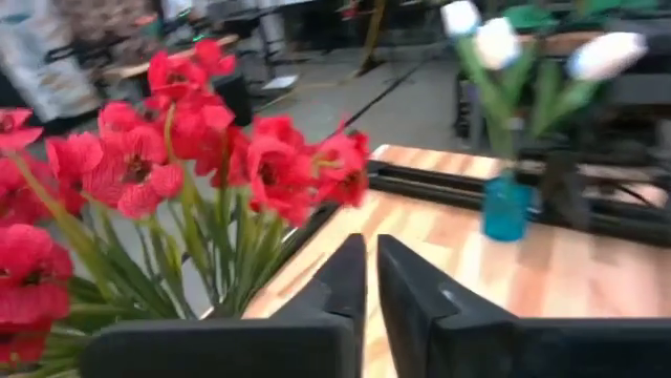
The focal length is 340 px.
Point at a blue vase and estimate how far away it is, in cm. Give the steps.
Pixel: (506, 206)
Edges: (483, 203), (533, 210)
Apparent size = sqrt((533 - 483)^2 + (210 - 203)^2) = 50 px
Actual size ≈ 7.6 cm
Distance = focal length * actual size / apparent size = 340 * 7.6 / 50 = 51.7 cm
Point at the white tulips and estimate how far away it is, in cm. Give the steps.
Pixel: (493, 38)
Edges: (486, 22), (507, 65)
Apparent size = sqrt((507 - 486)^2 + (65 - 22)^2) = 48 px
Actual size ≈ 4.6 cm
Distance = focal length * actual size / apparent size = 340 * 4.6 / 48 = 32.6 cm
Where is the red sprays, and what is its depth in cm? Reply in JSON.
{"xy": [210, 147], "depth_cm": 16.4}
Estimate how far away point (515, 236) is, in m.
0.514
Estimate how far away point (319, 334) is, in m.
0.035
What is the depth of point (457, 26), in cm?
42.3
